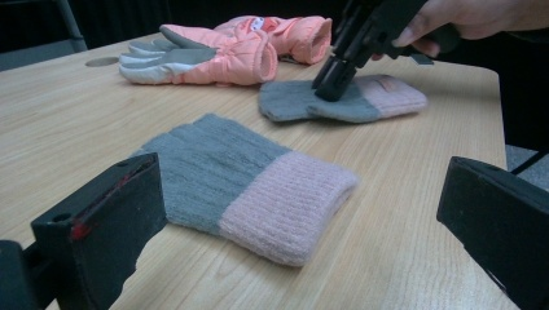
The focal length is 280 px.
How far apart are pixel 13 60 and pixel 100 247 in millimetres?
1622

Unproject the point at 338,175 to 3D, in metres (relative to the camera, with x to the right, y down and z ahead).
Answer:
(0.040, 0.012, 0.176)

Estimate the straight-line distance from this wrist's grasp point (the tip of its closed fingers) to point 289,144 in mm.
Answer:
126

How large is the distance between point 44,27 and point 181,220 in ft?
4.982

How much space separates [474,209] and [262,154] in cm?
14.2

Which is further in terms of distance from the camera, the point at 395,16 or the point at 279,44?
the point at 279,44

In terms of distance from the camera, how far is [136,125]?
267 millimetres

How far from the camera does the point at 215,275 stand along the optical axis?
141 mm

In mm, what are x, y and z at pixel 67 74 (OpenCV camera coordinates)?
(-289, -114, 389)

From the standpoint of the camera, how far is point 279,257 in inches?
5.48

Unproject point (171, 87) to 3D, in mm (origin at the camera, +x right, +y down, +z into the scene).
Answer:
(-126, -84, 343)

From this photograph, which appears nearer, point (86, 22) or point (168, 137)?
point (168, 137)

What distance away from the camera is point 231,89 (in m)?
0.334

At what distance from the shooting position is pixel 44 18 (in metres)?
1.185

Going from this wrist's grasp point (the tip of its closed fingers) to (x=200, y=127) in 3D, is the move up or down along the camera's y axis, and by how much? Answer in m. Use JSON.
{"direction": "up", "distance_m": 0.031}

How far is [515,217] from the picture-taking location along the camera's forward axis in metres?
0.066

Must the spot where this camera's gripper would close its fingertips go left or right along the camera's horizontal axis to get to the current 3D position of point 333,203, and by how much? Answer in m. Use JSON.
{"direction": "right", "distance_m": 0.024}

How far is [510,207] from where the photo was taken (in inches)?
2.66

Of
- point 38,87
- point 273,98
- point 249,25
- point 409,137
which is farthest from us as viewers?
point 249,25

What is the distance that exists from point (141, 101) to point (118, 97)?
34mm

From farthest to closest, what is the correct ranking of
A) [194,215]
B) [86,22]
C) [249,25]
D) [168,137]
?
[86,22] → [249,25] → [168,137] → [194,215]

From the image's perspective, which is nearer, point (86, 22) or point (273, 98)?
point (273, 98)

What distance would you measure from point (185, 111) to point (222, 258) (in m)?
0.184

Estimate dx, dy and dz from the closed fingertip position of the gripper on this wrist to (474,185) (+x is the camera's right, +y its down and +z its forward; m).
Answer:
(0.046, 0.001, -0.036)

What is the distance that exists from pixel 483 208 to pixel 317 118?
0.207m

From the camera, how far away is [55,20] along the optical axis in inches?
47.31

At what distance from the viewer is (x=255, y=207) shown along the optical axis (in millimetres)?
158
